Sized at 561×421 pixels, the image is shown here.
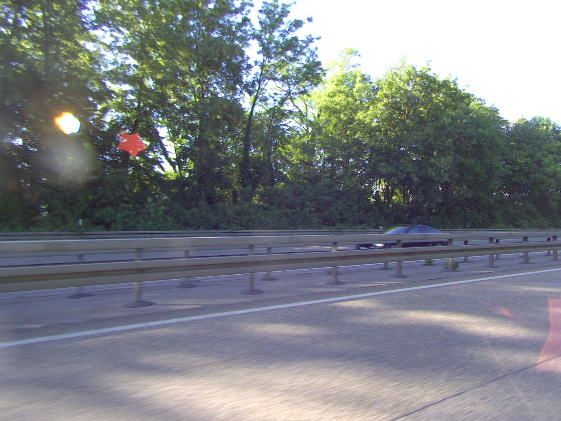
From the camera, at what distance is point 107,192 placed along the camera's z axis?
20116 mm

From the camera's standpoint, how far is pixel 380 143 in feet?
90.9

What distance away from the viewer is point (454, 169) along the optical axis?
103ft

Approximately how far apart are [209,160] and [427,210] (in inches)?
883

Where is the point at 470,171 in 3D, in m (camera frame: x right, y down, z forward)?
(18.26, -3.63, 32.23)

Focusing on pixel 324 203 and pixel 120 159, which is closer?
pixel 120 159

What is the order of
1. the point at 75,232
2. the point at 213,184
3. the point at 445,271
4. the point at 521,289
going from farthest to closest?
the point at 213,184 → the point at 75,232 → the point at 445,271 → the point at 521,289

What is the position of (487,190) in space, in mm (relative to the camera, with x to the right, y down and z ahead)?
(24490, -2270, 39614)

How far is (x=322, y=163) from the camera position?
36164 millimetres

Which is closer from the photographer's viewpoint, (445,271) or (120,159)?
(445,271)

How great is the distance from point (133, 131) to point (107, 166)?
6.77 m

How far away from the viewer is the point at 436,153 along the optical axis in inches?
1116

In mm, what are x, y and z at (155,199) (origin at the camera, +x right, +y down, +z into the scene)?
(-8523, -740, 24100)

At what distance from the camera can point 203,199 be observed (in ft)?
77.4

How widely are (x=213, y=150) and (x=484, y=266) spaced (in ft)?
57.6

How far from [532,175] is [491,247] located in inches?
1384

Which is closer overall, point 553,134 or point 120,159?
point 120,159

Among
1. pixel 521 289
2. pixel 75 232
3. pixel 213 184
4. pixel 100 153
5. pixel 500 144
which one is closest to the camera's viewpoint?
pixel 521 289

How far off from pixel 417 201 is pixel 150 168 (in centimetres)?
2368

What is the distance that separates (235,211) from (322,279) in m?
16.5

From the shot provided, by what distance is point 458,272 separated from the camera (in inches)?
334

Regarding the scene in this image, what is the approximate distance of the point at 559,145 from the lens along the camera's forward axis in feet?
125

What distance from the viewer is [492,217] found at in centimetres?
3697
